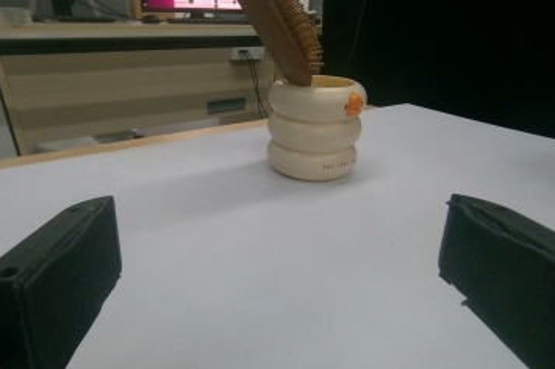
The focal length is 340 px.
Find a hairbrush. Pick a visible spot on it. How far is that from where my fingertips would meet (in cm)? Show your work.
Where the fingertips would meet: at (271, 210), depth ~ 11.4 cm
Hairbrush: at (280, 21), depth ~ 29.1 cm
Forward = object depth - fingertip depth = 29.1 - 11.4 = 17.7 cm
Right of the fingertips ~ 2.3 cm
Down from the fingertips ~ -15.1 cm
Total distance = sqrt(forward**2 + right**2 + down**2) = sqrt(17.7**2 + 2.3**2 + (-15.1)**2) = 23.4 cm
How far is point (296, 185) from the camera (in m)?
0.36
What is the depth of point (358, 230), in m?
0.29
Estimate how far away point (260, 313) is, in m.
0.20
